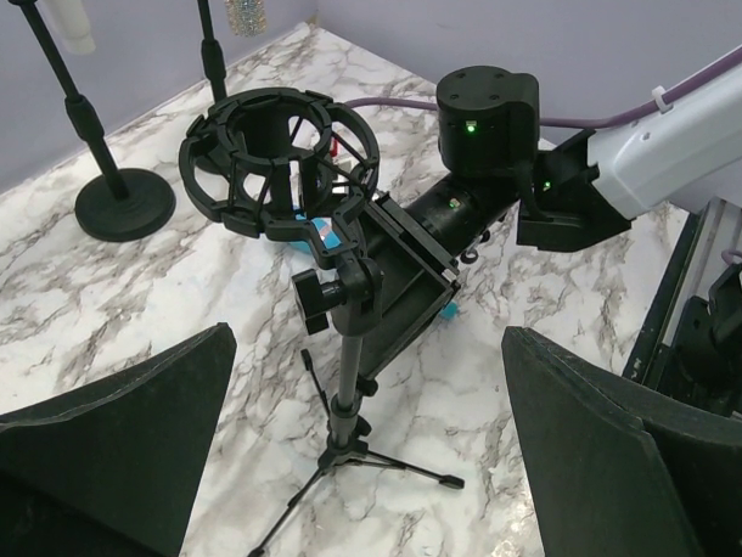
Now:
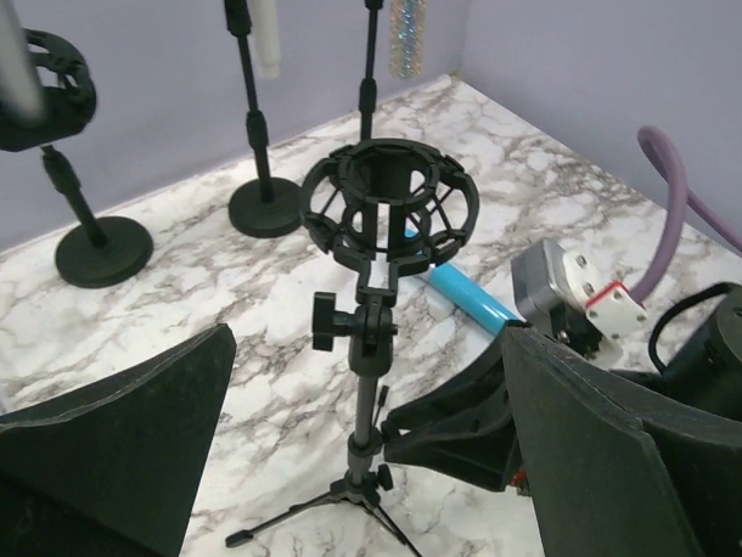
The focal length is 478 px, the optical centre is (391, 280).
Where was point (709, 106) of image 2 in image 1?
[567, 29]
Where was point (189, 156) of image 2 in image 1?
[9, 159]
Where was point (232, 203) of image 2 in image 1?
[79, 207]
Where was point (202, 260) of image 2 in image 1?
[56, 281]
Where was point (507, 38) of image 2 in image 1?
out of view
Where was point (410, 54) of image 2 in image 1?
[249, 5]
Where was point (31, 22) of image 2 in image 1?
out of view
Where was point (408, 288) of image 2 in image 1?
[301, 267]
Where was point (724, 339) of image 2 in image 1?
moved
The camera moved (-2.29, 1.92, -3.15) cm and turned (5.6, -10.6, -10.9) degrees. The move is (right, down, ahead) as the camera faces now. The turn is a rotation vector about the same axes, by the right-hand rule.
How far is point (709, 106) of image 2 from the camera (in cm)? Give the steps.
In image 1: (567, 29)
Lens distortion: small
Without the rotation = (567, 29) rotated by (-5.6, 10.6, 10.9) degrees = (709, 112)
Parallax in y = 112 - 106 = 6 px, too small to triangulate
Estimated depth ≈ 65.5 cm
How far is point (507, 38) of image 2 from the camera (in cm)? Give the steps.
In image 1: out of view, so can't triangulate
Estimated depth ≈ 84.2 cm
